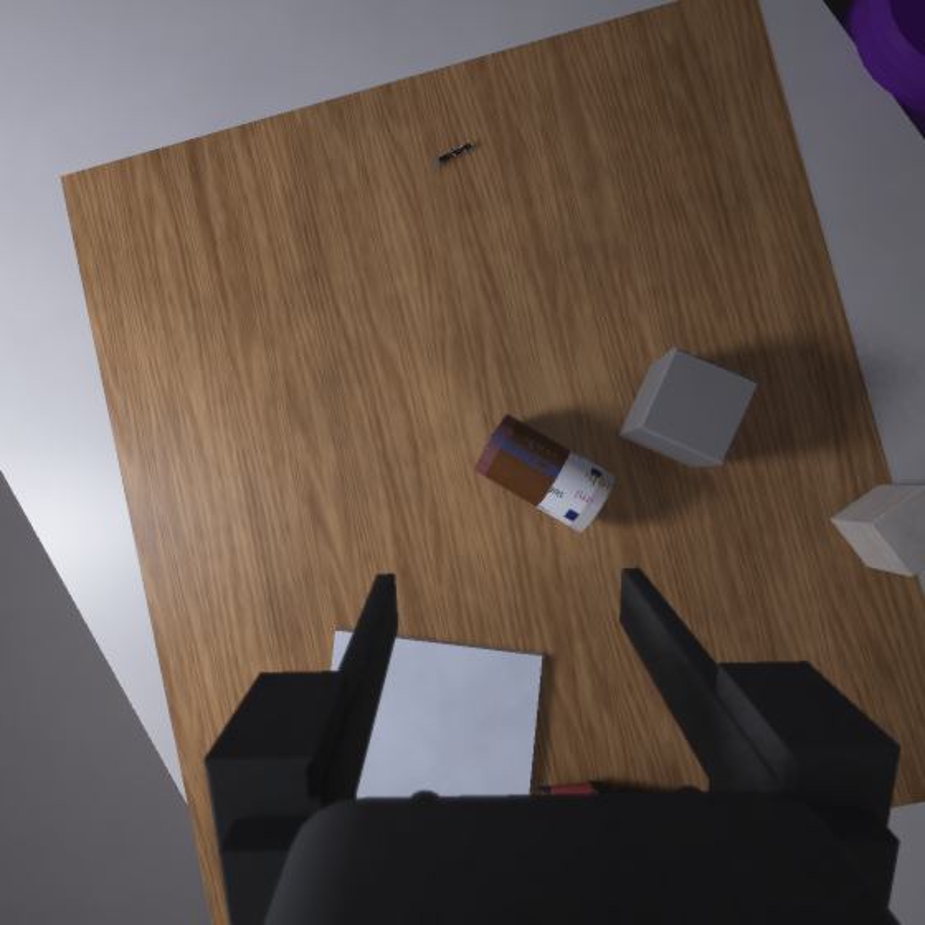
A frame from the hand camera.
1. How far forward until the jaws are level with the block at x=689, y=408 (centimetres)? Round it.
10 cm
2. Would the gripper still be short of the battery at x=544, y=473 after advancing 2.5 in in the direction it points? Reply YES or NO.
YES
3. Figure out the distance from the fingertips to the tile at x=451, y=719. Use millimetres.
154 mm
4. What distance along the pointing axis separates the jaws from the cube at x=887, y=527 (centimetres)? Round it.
9 cm
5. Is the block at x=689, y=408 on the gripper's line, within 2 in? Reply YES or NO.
NO
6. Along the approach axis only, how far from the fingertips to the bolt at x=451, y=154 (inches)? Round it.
7 in
